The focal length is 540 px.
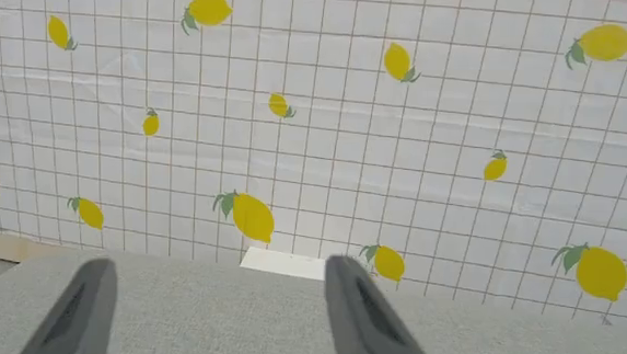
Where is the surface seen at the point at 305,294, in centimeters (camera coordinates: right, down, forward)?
(-0.7, 10.0, 46.1)

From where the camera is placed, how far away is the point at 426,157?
949mm

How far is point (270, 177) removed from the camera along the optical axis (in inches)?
38.68

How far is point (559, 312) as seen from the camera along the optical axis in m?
1.009

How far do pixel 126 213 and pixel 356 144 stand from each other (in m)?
0.467

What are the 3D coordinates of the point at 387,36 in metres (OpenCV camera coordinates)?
(0.109, -0.217, 0.899)

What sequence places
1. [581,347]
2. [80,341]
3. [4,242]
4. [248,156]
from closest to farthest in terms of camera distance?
[80,341] < [581,347] < [248,156] < [4,242]

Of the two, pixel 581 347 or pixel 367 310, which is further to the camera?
pixel 581 347

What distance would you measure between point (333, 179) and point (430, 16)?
0.293 metres

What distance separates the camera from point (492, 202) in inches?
37.89

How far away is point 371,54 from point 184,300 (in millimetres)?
603

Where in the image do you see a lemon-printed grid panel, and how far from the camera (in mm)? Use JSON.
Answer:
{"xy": [323, 115], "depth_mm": 942}

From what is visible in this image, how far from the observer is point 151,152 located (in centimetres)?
98.7

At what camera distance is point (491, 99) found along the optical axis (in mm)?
916

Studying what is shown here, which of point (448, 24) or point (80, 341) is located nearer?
point (80, 341)

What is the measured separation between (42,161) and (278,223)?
19.54 inches

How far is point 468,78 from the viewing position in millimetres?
910

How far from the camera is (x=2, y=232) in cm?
108.0
